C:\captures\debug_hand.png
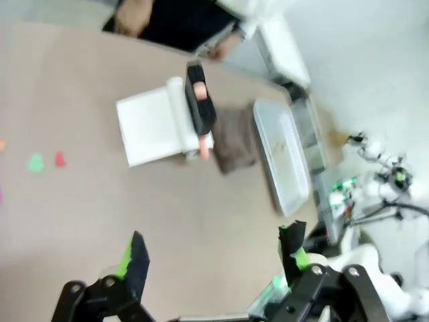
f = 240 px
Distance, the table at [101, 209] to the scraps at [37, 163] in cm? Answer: 10.8 centimetres
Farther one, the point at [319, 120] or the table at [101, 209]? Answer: the point at [319, 120]
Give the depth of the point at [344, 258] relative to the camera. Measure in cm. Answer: 82.6 centimetres
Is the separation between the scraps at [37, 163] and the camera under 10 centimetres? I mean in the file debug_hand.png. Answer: no
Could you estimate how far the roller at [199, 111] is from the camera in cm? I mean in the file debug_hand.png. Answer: 29.3 centimetres
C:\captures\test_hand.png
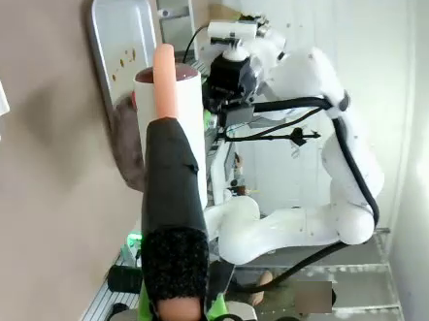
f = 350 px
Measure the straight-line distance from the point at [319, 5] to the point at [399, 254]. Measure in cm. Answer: 294.9 centimetres
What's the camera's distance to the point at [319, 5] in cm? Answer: 343.7 centimetres
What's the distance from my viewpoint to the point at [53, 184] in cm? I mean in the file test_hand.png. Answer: 48.4 centimetres
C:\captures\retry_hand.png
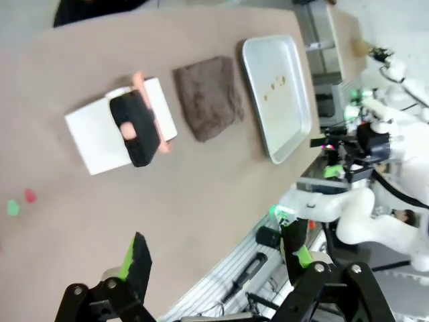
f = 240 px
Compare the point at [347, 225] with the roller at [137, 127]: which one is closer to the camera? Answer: the roller at [137, 127]
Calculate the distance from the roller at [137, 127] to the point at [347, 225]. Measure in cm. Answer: 78.3 centimetres
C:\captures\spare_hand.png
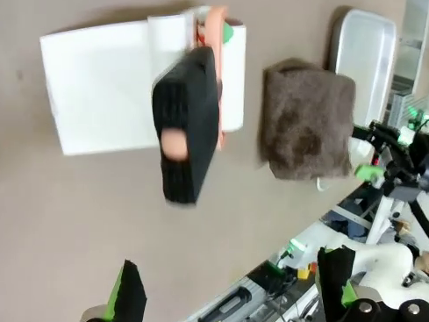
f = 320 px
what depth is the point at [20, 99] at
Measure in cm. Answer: 21.0 centimetres
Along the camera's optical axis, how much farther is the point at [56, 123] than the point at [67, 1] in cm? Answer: 3.4 centimetres
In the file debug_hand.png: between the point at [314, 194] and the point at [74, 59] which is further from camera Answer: the point at [314, 194]
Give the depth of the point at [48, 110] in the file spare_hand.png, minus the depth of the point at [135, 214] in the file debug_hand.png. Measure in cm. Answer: -11.2 centimetres
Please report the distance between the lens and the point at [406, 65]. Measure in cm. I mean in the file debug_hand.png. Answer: 267.7 centimetres
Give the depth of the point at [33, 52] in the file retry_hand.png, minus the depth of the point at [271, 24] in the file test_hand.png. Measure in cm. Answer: -335.2 centimetres
